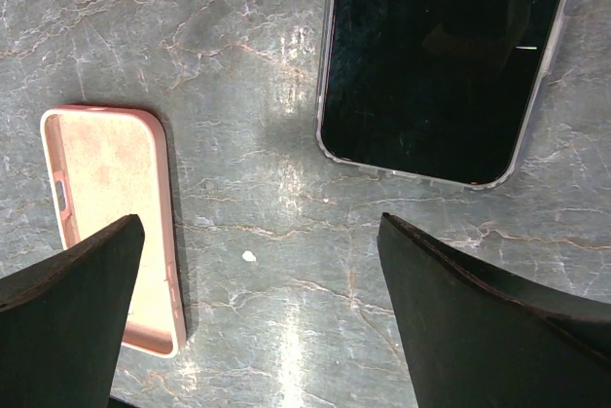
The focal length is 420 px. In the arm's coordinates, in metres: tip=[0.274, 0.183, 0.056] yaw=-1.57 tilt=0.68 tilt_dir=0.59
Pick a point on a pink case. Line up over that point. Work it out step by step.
Pink case: pixel (110, 172)
Where the gripper would land: (302, 182)
Offset right in the image ≈ -0.111 m
Offset up in the image ≈ -0.010 m (as if seen from straight overhead; perspective puts the point's pixel above the landing spot)
Image right, in the arm's axes = (cos(yaw), sin(yaw)) = (cos(-1.57), sin(-1.57)) = (0.001, -1.000)
Image up, in the arm's axes = (-sin(yaw), cos(yaw)) = (1.000, 0.001)
Move = offset right × image right + offset up × image up = -0.111 × (0.001, -1.000) + (-0.010) × (1.000, 0.001) = (-0.010, 0.111) m
New position = tip + move = (0.274, 0.183) + (-0.010, 0.111) = (0.264, 0.294) m
Length of the move = √((-0.010)² + 0.111²) = 0.111 m
Already lined up (within 0.02 m)? 0.111 ≥ 0.02, so no
